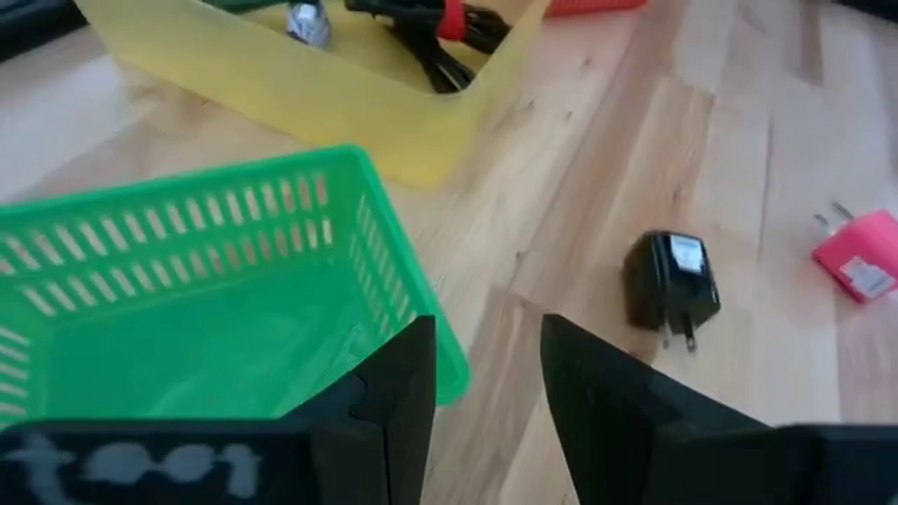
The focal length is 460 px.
> Please determine the vector pointing from the gripper's fingertips to the black charger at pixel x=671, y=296, with components in meters along the camera axes (x forward, y right, z up).
[0.089, 0.086, 0.002]
